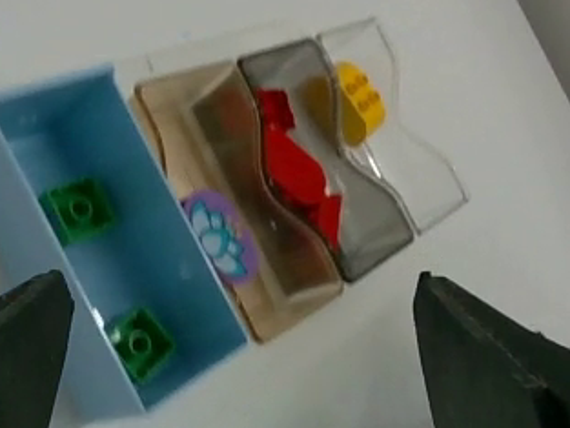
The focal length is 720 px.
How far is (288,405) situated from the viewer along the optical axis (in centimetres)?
47.0

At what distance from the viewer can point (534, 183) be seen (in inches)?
29.60

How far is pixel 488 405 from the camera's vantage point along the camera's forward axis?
102 mm

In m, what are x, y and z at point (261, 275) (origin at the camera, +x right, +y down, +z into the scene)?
(-0.016, 0.042, 0.486)

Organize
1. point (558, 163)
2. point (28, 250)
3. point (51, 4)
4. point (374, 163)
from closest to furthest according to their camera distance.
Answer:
point (28, 250) < point (51, 4) < point (374, 163) < point (558, 163)

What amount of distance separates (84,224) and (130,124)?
0.218 ft

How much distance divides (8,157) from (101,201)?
3.17 inches

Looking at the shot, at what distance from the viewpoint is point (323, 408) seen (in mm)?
486

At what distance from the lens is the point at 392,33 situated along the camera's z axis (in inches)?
26.55

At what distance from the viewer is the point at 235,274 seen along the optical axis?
431 mm

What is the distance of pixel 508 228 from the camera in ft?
2.284

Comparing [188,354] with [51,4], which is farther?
[51,4]

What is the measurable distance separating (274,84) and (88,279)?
20.9cm

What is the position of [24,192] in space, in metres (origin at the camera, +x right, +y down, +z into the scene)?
(-0.121, -0.010, 0.330)

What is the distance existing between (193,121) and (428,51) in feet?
1.027

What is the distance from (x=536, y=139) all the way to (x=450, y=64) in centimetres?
14.3

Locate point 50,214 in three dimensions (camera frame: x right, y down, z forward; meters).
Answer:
(-0.127, 0.000, 0.384)

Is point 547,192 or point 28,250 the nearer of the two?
point 28,250

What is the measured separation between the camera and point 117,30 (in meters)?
0.474

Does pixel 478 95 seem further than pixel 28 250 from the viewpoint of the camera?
Yes

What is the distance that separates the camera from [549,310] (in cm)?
69.5

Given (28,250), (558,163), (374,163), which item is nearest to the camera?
(28,250)

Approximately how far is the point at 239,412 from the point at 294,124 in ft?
0.673
